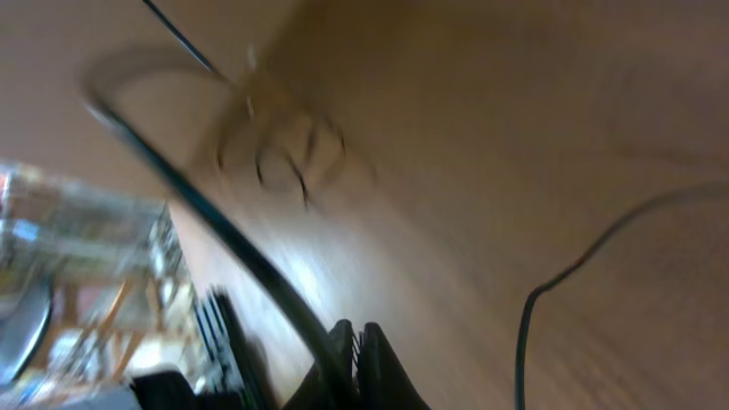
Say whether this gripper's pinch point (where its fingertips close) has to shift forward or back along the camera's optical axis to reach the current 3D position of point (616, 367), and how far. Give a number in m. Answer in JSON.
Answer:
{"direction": "forward", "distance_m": 0.201}

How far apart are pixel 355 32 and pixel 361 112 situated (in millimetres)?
161

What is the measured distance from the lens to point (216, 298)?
60.7 cm

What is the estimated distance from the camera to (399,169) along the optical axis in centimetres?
48.0

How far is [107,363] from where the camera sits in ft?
5.069

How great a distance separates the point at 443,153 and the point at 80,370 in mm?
1764

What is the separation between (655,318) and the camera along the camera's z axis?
0.290m

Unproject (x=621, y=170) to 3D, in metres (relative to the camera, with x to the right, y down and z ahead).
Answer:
(0.236, -0.031, 0.332)

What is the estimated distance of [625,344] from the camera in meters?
0.296

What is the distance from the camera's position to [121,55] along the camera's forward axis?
0.649 metres

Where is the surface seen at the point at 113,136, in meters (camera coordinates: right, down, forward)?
(-0.486, -0.133, 0.718)

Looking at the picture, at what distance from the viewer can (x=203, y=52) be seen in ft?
2.355

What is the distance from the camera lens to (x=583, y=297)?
12.68 inches

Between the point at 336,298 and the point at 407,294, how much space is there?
0.104 m

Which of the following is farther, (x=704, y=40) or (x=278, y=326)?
(x=278, y=326)

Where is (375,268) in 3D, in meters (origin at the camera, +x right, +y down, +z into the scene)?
(0.017, 0.080, 0.459)

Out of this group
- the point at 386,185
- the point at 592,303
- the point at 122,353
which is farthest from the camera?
the point at 122,353

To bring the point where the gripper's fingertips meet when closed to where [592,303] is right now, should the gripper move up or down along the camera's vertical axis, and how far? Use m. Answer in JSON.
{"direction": "down", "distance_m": 0.051}

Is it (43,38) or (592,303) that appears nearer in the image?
(592,303)

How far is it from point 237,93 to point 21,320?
5.050 feet

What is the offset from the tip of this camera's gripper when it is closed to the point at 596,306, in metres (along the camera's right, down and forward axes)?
(0.202, 0.054, 0.220)

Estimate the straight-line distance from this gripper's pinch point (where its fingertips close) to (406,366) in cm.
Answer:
34.0

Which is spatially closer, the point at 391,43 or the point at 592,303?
the point at 592,303

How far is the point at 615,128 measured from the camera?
344 mm

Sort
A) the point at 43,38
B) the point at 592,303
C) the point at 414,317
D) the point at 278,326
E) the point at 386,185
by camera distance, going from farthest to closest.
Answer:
the point at 43,38, the point at 278,326, the point at 386,185, the point at 414,317, the point at 592,303

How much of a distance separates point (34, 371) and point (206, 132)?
134.5 cm

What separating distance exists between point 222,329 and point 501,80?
0.526 m
